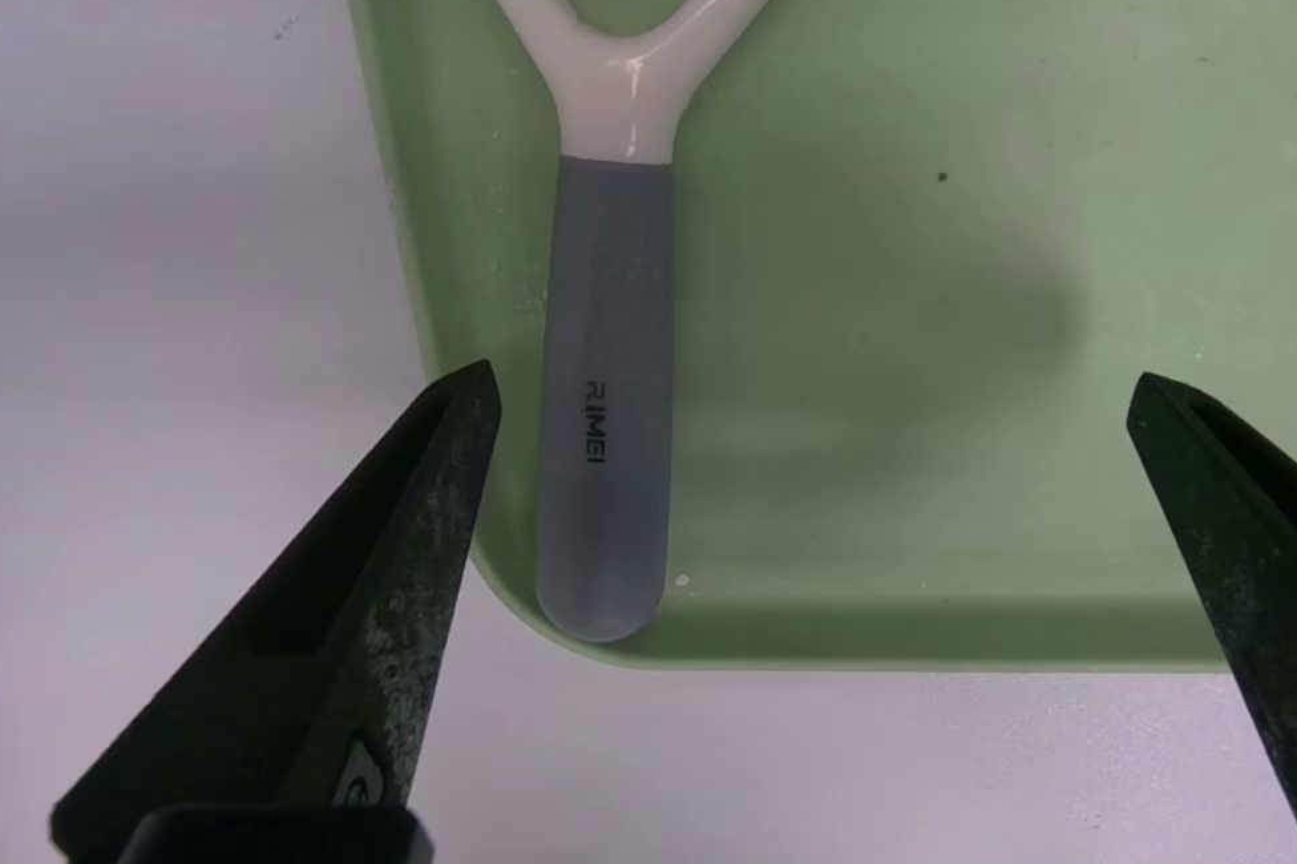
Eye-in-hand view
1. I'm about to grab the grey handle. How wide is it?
I'd put it at 2.1 cm.
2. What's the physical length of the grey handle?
My estimate is 8.2 cm.
